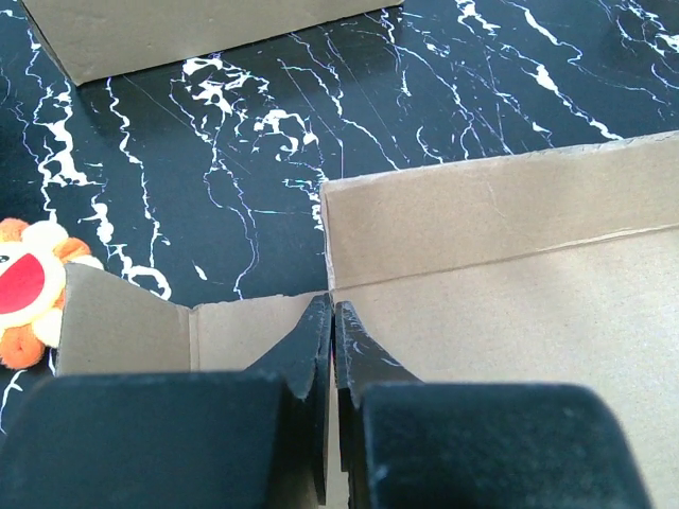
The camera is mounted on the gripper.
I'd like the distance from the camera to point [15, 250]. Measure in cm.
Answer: 18.6
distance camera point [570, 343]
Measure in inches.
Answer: 7.3
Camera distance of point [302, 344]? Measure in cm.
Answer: 10.0
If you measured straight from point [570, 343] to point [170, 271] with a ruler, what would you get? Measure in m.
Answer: 0.194
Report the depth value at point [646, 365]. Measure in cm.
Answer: 18.2
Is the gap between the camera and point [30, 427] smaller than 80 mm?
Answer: Yes.
